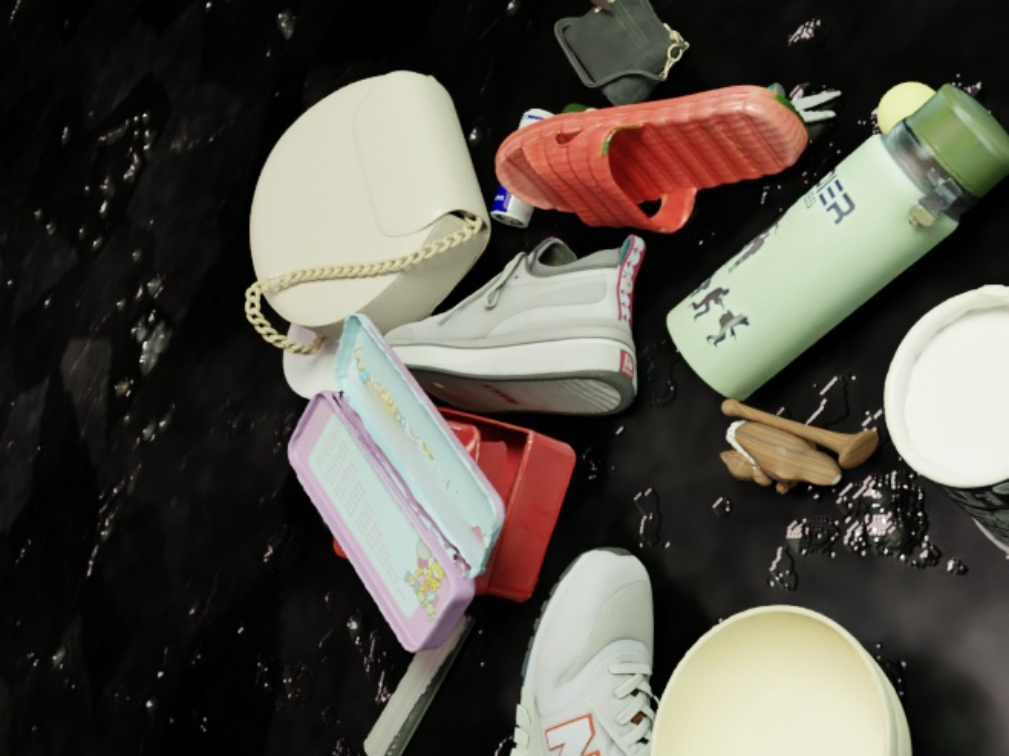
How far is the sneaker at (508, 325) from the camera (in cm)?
107.0
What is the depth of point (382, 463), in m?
0.974
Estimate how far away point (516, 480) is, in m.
0.994
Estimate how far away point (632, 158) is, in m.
0.977
